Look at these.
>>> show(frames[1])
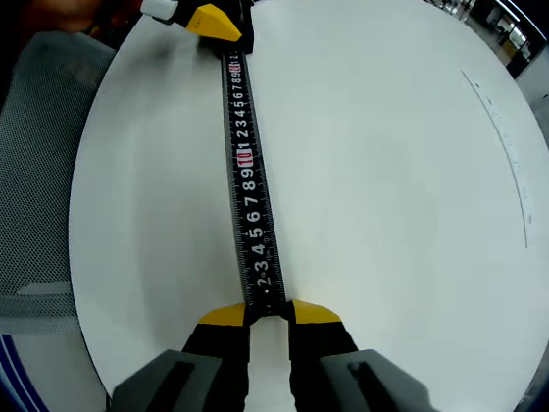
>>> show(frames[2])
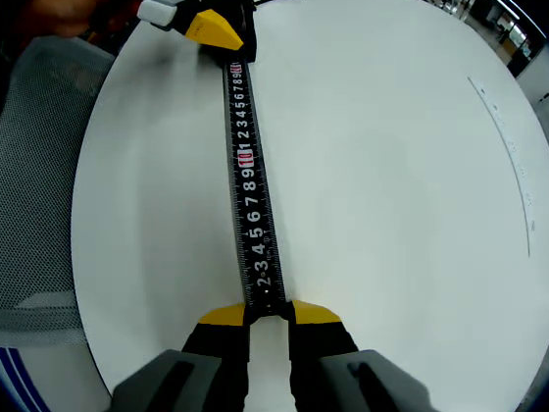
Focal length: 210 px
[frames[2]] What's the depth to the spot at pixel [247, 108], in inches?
5.6 inches
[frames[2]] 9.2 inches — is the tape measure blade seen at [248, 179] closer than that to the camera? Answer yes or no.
yes
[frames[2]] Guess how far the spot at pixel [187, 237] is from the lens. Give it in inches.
5.4 inches
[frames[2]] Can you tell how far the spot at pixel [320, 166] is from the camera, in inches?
5.7 inches
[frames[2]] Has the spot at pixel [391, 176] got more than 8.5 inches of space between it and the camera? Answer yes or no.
no
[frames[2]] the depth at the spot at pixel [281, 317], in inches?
4.4 inches
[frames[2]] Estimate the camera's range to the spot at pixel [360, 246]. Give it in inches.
5.2 inches
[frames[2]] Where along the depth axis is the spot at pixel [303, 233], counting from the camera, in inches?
5.3 inches
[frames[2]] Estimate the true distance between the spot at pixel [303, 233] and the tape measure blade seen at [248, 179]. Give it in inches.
2.0 inches
